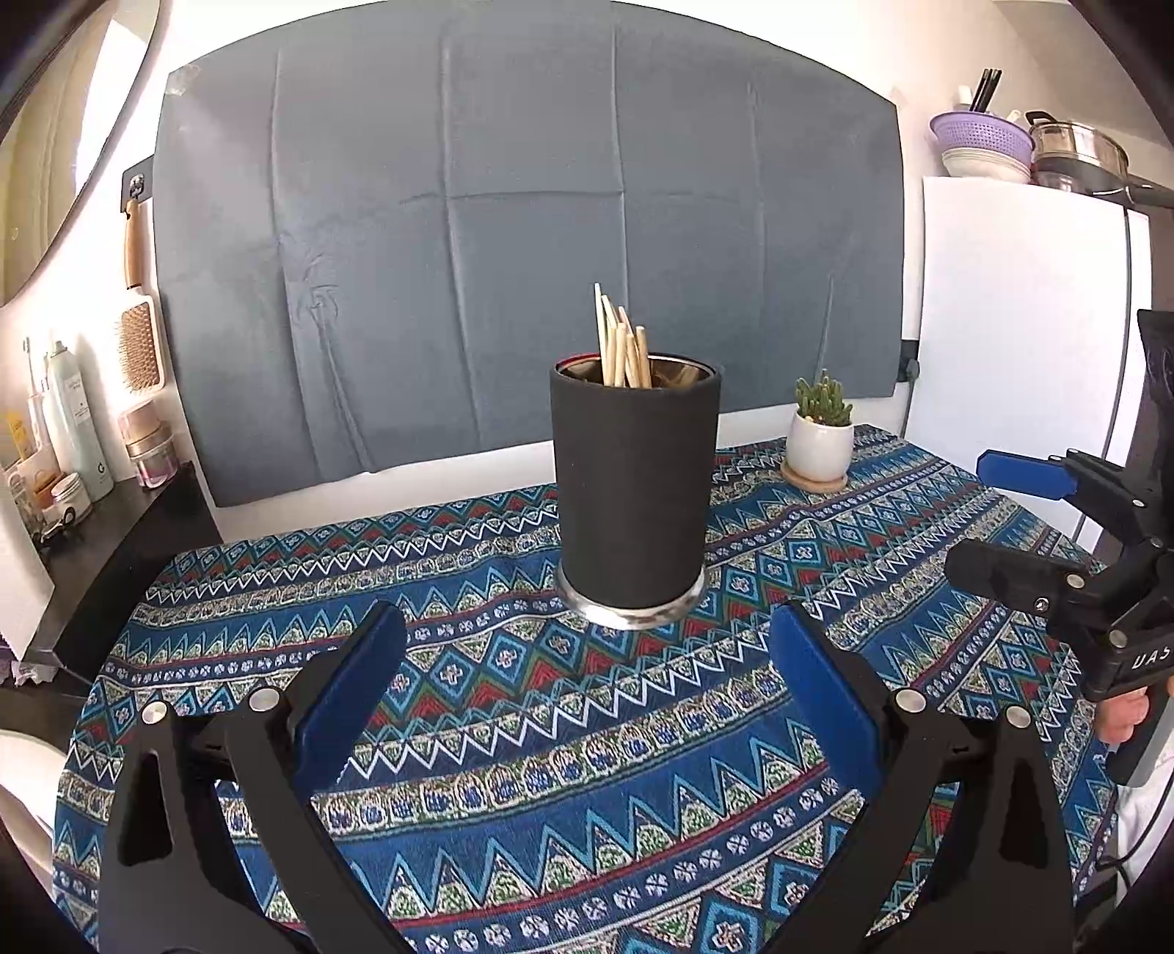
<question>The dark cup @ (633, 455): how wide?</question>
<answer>About 96 millimetres, judging by the image.</answer>
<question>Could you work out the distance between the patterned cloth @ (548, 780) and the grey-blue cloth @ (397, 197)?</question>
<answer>~527 millimetres</answer>
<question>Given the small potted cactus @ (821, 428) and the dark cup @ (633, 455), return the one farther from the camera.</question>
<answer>That's the small potted cactus.</answer>
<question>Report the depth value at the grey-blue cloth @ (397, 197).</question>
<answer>Around 386 millimetres.</answer>
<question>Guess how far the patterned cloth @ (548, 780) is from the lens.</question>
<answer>Depth: 194 millimetres.</answer>
